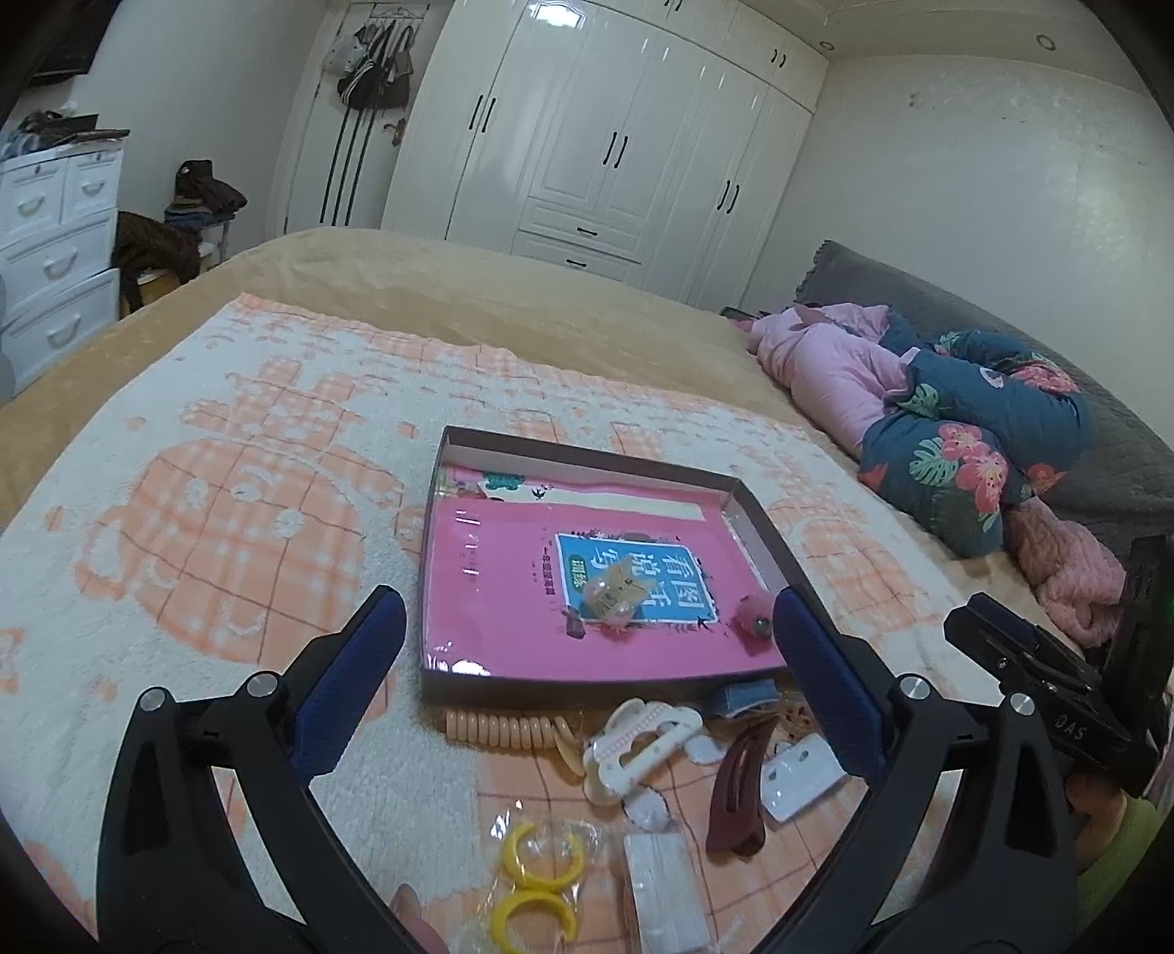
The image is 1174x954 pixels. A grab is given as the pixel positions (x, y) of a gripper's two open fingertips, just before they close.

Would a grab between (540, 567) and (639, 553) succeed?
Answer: No

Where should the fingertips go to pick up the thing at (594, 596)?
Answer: [[575, 575], [652, 618]]

